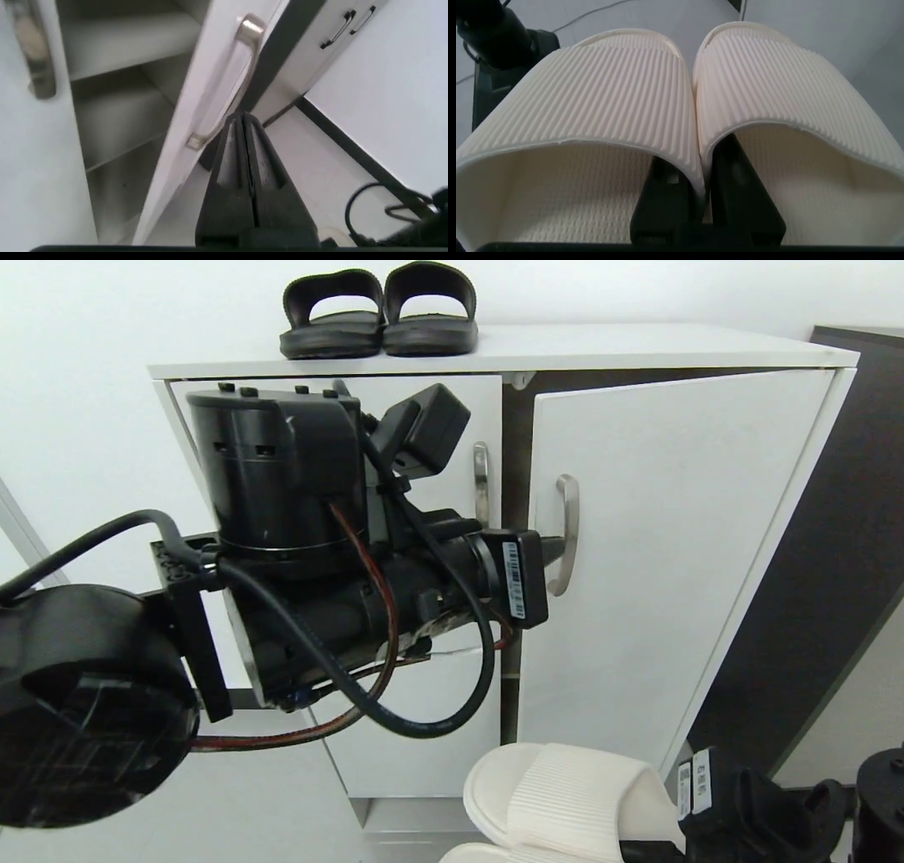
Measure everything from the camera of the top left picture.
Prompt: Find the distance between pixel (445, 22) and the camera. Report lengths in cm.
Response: 80.6 centimeters

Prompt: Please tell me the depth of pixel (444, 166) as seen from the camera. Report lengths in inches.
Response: 38.9 inches

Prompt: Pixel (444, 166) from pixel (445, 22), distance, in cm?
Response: 60.0 centimeters

